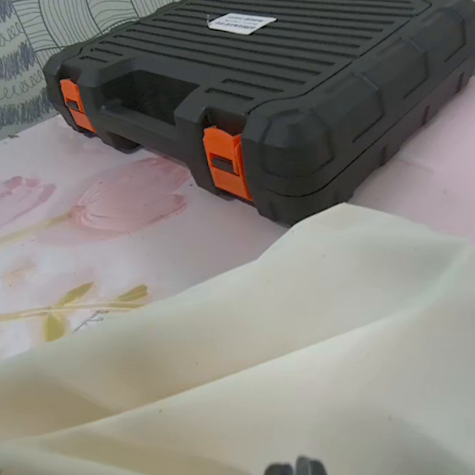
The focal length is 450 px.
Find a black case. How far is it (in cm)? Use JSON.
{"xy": [306, 97], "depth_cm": 30.4}
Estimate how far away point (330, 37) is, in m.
0.387
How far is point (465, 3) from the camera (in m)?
0.401
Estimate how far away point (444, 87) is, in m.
0.393
